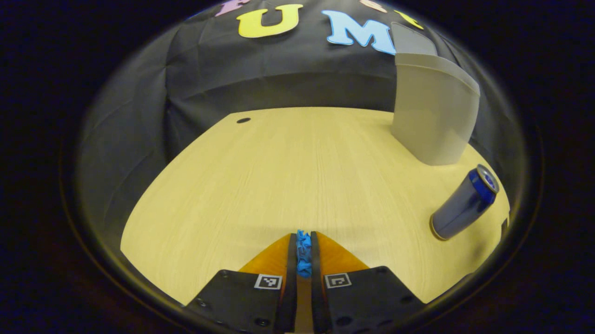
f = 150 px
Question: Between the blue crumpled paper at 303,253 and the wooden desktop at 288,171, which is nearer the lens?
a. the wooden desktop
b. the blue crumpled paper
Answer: b

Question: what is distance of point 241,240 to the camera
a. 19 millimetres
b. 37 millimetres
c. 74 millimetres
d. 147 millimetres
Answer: d

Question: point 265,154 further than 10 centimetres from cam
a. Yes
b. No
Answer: a

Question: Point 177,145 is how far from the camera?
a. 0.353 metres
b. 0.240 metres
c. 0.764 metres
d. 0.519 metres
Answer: c

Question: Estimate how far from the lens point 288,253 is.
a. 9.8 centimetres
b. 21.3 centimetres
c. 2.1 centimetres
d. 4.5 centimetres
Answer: a

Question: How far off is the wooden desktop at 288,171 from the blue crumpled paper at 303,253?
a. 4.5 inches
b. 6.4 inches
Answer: b

